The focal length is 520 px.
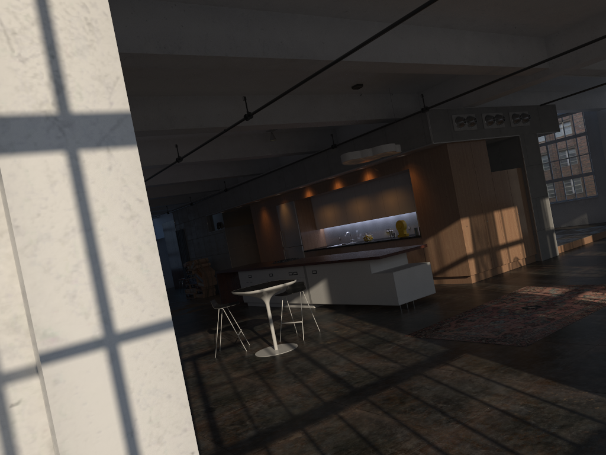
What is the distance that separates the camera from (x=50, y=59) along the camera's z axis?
1.62 meters

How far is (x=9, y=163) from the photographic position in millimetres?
1535

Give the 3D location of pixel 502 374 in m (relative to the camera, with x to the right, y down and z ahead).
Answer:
(1.61, 1.23, 4.76)

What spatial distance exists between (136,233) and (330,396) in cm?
374

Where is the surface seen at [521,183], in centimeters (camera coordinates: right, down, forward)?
(416, -117, 1115)

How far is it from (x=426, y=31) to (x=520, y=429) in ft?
17.3

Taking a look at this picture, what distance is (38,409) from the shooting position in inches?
64.5

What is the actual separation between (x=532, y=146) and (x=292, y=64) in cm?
730

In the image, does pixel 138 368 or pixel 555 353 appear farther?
pixel 555 353

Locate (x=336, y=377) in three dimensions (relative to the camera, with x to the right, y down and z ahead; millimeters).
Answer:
(121, 1489, 5633)

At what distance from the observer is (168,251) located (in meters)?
24.7

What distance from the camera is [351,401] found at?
4.79m

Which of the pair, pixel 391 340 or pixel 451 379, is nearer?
pixel 451 379

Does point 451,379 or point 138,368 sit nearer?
point 138,368

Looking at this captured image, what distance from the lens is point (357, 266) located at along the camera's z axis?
9298mm

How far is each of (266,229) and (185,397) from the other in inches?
561

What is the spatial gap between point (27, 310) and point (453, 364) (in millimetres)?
4471

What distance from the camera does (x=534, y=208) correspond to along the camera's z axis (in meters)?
11.2

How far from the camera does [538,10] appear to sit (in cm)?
719

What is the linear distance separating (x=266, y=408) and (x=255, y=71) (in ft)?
15.4

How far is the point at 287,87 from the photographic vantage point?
8618 mm

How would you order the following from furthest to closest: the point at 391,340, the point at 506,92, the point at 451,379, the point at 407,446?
the point at 506,92 → the point at 391,340 → the point at 451,379 → the point at 407,446

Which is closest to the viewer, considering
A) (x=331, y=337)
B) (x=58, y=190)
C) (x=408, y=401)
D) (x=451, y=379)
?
(x=58, y=190)
